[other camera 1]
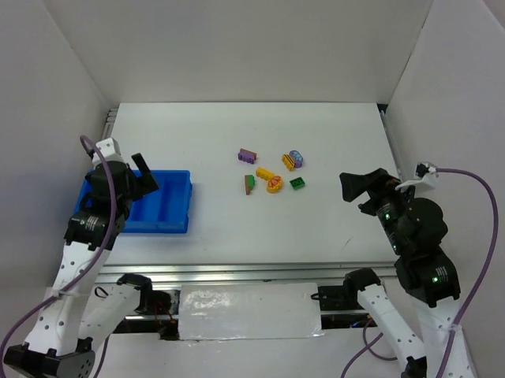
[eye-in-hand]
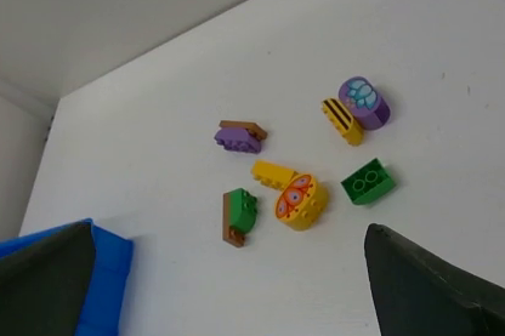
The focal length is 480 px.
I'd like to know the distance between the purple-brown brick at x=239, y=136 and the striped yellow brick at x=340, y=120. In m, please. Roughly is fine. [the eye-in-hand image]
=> 0.15 metres
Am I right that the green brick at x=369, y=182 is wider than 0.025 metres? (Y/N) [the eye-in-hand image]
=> Y
